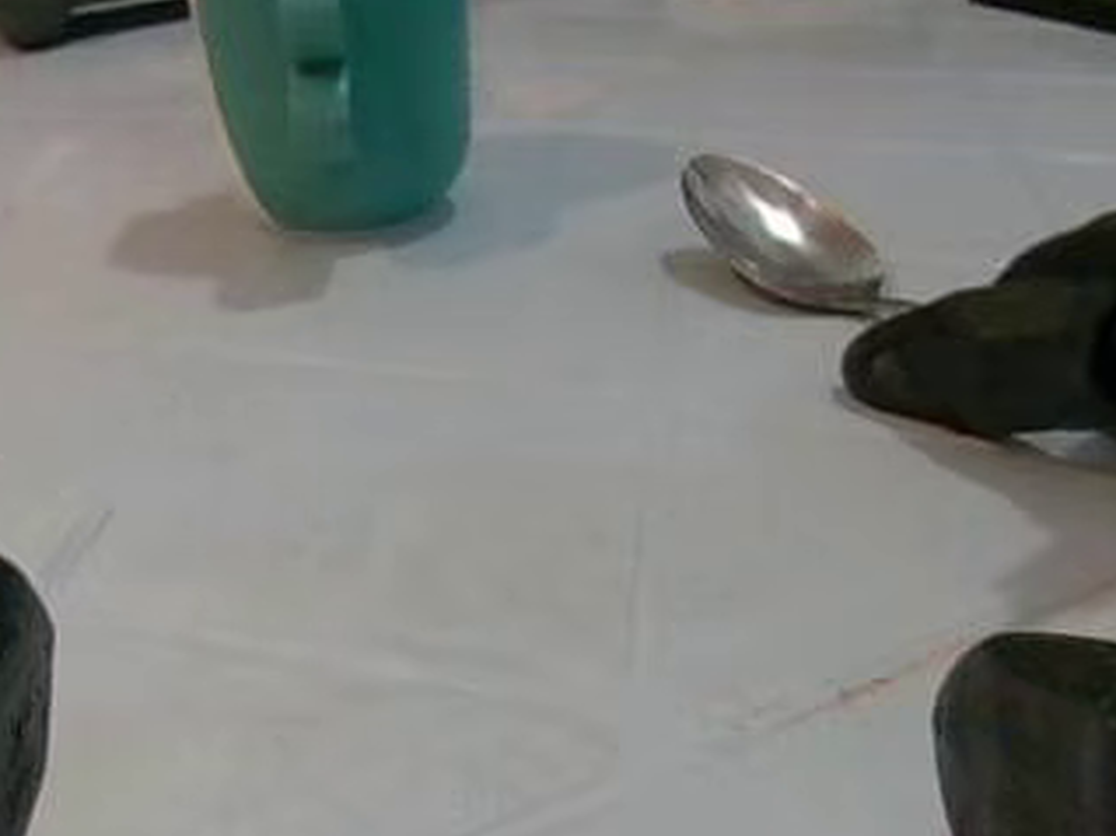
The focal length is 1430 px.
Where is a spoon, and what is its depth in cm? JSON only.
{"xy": [788, 243], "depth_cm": 34.5}
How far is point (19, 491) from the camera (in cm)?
29.1
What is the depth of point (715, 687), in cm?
22.2
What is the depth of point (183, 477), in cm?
29.1
